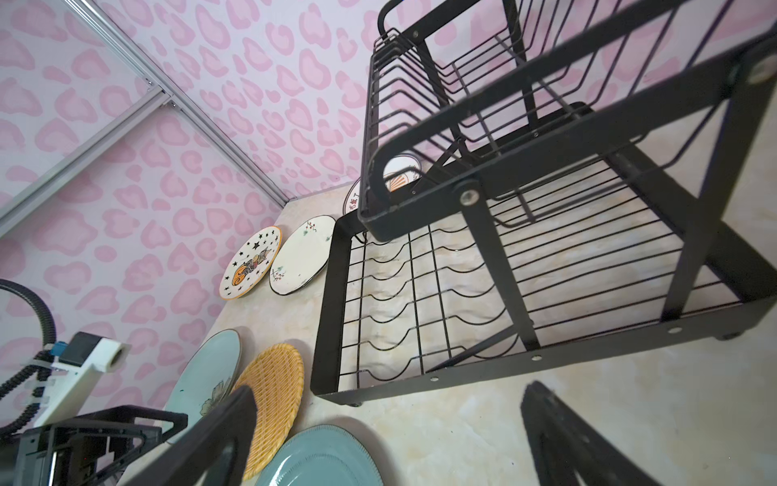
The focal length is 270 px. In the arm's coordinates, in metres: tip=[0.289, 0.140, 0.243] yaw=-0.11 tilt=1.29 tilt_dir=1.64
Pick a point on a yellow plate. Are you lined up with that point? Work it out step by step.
Yellow plate: at (273, 375)
Spot straight below the gripper: (521, 475)
Offset right in the picture: about -0.344 m
Offset up in the picture: about 0.140 m
Picture right, in the arm's axes = (cos(yaw), sin(yaw)) = (cos(-0.11), sin(-0.11)) = (0.994, -0.110)
Picture up, in the arm's axes = (-sin(yaw), cos(yaw)) = (0.110, 0.994)
Move = offset right * picture right + offset up * picture up = -0.344 * (0.994, -0.110) + 0.140 * (0.110, 0.994) = (-0.327, 0.177) m
New position = tip + move = (0.289, 0.140) + (-0.327, 0.177) = (-0.038, 0.317) m
Length of the move = sqrt((-0.327)^2 + 0.177^2) = 0.372 m
Lined up (within 0.02 m)? 0.372 >= 0.02, so no
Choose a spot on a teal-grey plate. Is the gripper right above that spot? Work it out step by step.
Teal-grey plate: at (322, 456)
Spot straight below the gripper: (521, 475)
Offset right in the picture: about -0.223 m
Offset up in the picture: about 0.029 m
Picture right, in the arm's axes = (cos(yaw), sin(yaw)) = (cos(-0.11), sin(-0.11)) = (0.994, -0.110)
Picture up, in the arm's axes = (-sin(yaw), cos(yaw)) = (0.110, 0.994)
Move = offset right * picture right + offset up * picture up = -0.223 * (0.994, -0.110) + 0.029 * (0.110, 0.994) = (-0.218, 0.053) m
New position = tip + move = (0.289, 0.140) + (-0.218, 0.053) = (0.071, 0.193) m
Length of the move = sqrt((-0.218)^2 + 0.053^2) = 0.224 m
Lined up (within 0.02 m)? 0.224 >= 0.02, so no
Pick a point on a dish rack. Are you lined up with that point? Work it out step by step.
Dish rack: at (546, 255)
Spot straight below the gripper: (521, 475)
Offset right in the picture: about 0.095 m
Offset up in the picture: about 0.188 m
Picture right, in the arm's axes = (cos(yaw), sin(yaw)) = (cos(-0.11), sin(-0.11)) = (0.994, -0.110)
Picture up, in the arm's axes = (-sin(yaw), cos(yaw)) = (0.110, 0.994)
Move = offset right * picture right + offset up * picture up = 0.095 * (0.994, -0.110) + 0.188 * (0.110, 0.994) = (0.115, 0.176) m
New position = tip + move = (0.289, 0.140) + (0.115, 0.176) = (0.404, 0.316) m
Length of the move = sqrt(0.115^2 + 0.176^2) = 0.210 m
Lined up (within 0.02 m)? 0.210 >= 0.02, so no
